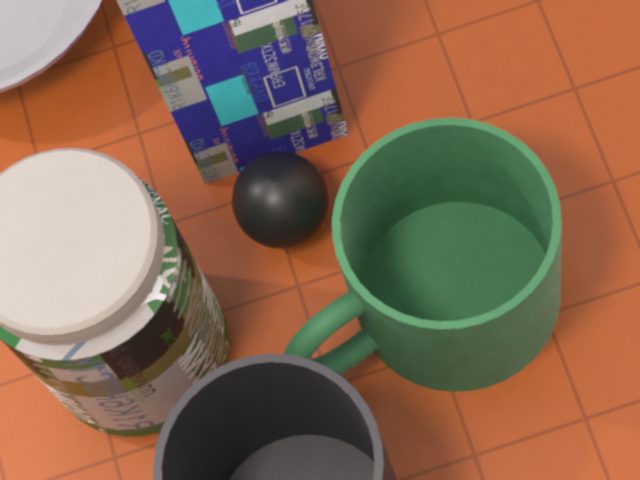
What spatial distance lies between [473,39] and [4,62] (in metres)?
0.208

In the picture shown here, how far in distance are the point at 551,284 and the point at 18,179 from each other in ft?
0.646

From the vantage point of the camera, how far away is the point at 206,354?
64.3 cm

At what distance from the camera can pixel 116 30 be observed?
745 mm

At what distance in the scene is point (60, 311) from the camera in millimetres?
560

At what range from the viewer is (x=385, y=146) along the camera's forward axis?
2.045 ft

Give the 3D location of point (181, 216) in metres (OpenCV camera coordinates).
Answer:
(-0.059, -0.010, 0.707)

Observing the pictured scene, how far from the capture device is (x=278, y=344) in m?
0.679

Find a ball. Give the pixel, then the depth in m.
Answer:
(280, 200), 0.662 m

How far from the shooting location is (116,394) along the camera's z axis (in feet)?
2.017

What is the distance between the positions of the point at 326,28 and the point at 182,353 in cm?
18.4

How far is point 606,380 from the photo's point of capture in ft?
2.152

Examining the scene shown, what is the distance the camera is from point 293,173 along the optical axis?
0.665 metres

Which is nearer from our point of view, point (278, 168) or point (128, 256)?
point (128, 256)

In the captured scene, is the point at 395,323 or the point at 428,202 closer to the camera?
the point at 395,323

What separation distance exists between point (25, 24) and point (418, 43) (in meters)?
0.177

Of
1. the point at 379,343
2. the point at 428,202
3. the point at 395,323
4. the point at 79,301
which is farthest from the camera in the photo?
the point at 428,202

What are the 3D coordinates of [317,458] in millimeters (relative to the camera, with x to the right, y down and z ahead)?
(-1, 86, 655)
